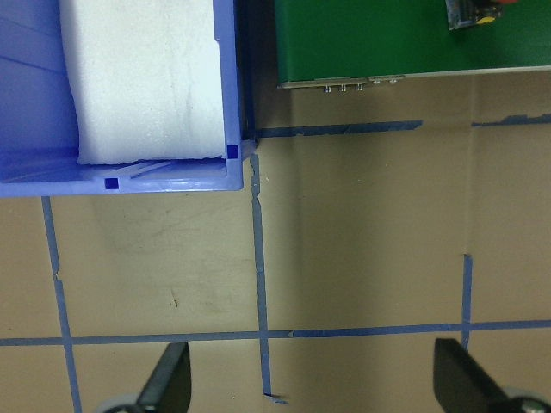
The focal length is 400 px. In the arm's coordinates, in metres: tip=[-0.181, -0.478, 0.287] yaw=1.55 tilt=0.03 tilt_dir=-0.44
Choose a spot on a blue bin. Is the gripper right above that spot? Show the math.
Blue bin: pixel (39, 128)
Where the gripper would land: (293, 221)
Error right in the picture: about -0.229 m
Error up in the picture: about 0.105 m
Picture right, in the arm's axes = (cos(yaw), sin(yaw)) = (cos(1.55), sin(1.55)) = (0.021, 1.000)
Picture up, in the arm's axes = (-sin(yaw), cos(yaw)) = (-1.000, 0.021)
Move = error right * picture right + error up * picture up = -0.229 * (0.021, 1.000) + 0.105 * (-1.000, 0.021) = (-0.110, -0.227) m
New position = tip + move = (-0.181, -0.478) + (-0.110, -0.227) = (-0.291, -0.705) m
Distance to move = sqrt((-0.110)^2 + (-0.227)^2) = 0.252 m
Lined up (within 0.02 m)? 0.252 >= 0.02, so no
